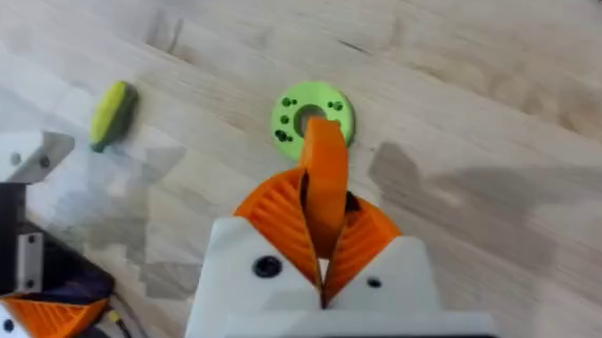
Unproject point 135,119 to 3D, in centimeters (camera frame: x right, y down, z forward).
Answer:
(-20.9, -6.2, 49.4)

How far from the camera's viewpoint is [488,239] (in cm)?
36.5

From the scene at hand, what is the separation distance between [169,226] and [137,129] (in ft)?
0.43

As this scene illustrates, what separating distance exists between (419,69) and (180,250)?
0.34m

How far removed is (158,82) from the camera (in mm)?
485

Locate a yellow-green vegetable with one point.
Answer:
[112,114]

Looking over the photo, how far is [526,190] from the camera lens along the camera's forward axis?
35.8 centimetres

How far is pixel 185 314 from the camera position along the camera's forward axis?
46.4 centimetres

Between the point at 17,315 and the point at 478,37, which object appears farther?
the point at 478,37

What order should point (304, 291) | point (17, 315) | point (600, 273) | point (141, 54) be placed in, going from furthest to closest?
point (141, 54) > point (600, 273) > point (17, 315) > point (304, 291)

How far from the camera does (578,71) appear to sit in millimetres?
352

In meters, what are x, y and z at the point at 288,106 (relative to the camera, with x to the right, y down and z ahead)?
(-0.013, -0.068, 0.416)

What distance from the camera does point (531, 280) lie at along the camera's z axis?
1.152 ft

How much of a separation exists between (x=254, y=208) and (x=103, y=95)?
426 millimetres

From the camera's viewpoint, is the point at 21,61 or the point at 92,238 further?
the point at 21,61

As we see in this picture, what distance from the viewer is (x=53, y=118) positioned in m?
0.53

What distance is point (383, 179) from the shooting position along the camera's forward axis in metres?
0.40

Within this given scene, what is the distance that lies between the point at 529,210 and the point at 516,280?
0.07 metres
